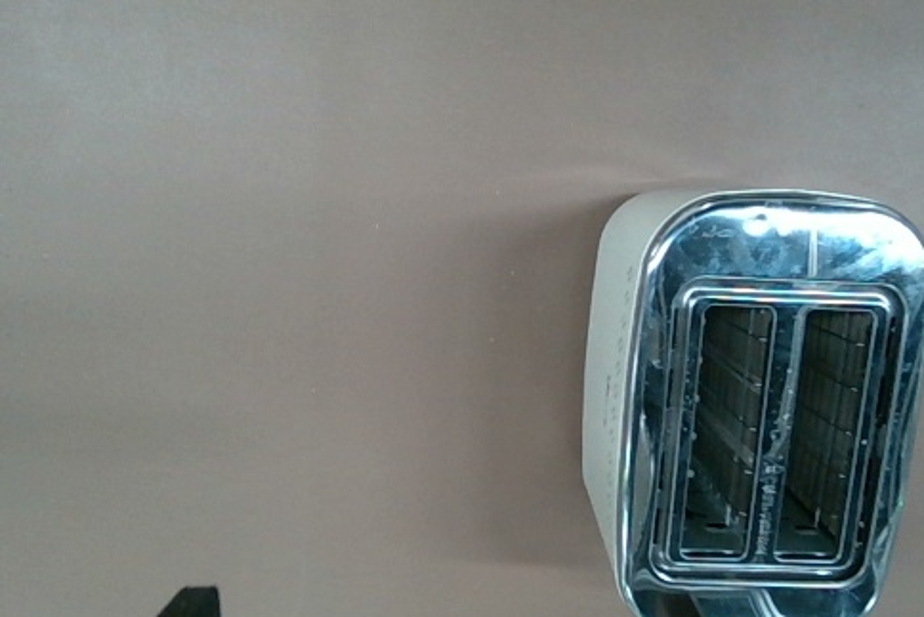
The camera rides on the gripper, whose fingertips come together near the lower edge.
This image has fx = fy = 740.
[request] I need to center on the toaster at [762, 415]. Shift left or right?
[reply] That's right.
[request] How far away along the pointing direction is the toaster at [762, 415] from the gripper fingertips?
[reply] Close to 22.5 centimeters.
